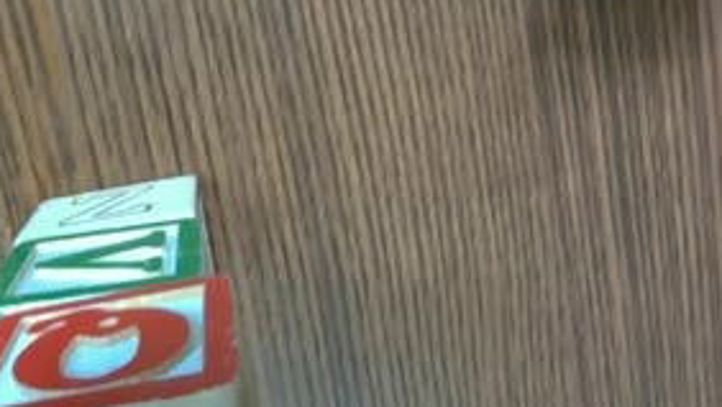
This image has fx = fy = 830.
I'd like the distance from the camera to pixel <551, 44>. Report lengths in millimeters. Approximately 166 mm
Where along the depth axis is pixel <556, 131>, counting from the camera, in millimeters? Approximately 171 mm
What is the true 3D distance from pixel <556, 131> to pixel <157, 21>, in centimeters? Approximately 8.0 cm
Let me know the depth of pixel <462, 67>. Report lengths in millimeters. Approximately 164 mm
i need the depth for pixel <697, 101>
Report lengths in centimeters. Approximately 17.4 cm
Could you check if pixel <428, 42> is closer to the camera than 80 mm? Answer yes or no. No
